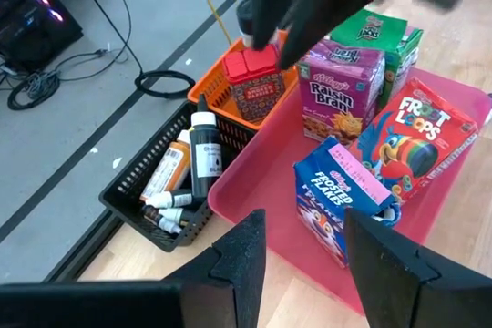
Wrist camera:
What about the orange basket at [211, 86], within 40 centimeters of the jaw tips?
yes
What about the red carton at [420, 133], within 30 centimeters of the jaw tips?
yes
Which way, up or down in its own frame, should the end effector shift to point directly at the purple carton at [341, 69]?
up
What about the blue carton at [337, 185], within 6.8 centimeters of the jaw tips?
no
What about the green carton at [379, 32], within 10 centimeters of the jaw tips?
no
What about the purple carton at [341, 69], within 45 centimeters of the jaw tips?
yes
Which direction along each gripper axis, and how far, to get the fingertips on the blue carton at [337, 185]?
3.4 centimeters right, 3.0 centimeters down, 10.0 centimeters forward
